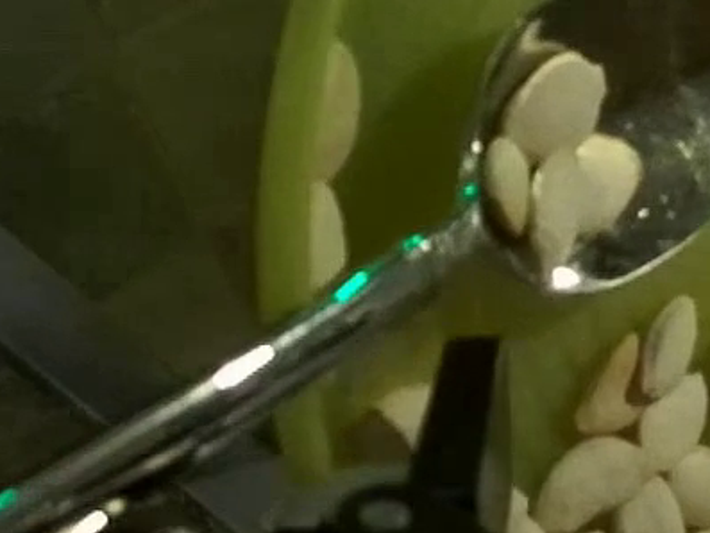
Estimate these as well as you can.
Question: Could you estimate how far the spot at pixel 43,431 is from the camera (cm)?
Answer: 93.6 centimetres

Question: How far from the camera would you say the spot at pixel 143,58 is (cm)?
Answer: 100.1 centimetres

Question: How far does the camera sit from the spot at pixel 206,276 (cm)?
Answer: 104.6 centimetres

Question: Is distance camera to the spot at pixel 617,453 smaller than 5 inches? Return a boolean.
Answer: False

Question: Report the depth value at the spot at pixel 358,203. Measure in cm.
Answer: 15.9 centimetres

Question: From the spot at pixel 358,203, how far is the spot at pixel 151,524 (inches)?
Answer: 2.1 inches

